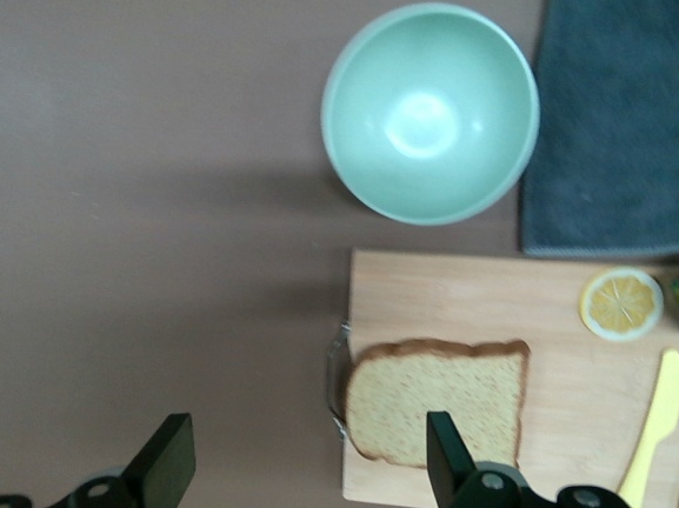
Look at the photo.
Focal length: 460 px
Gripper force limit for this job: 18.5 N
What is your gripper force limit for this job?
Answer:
My gripper force limit for this job is 18.5 N.
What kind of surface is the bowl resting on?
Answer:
It is resting on a smooth, plain grey-brown surface.
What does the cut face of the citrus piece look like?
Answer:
It has yellow segments spreading out from the middle, with a pale ring around them.
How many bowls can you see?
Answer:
One
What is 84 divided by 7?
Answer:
It's 12
Find the gripper-frame vertical offset from the pointing axis to the yellow knife at pixel (656, 426). Roughly is fine.
Answer:
In the gripper frame, the vertical correction needed to align with the yellow knife at pixel (656, 426) is 99 mm down.
State whether the yellow knife at pixel (656, 426) appears left or right of the gripper.
Answer:
For alignment with the yellow knife at pixel (656, 426), the direction of travel is right.
how far till the fingertips are even with the lemon slice at pixel (620, 305)
Roughly is fine.
Answer:
Projected onto the approach axis, the distance from the fingertips to the lemon slice at pixel (620, 305) comes to 179 mm.
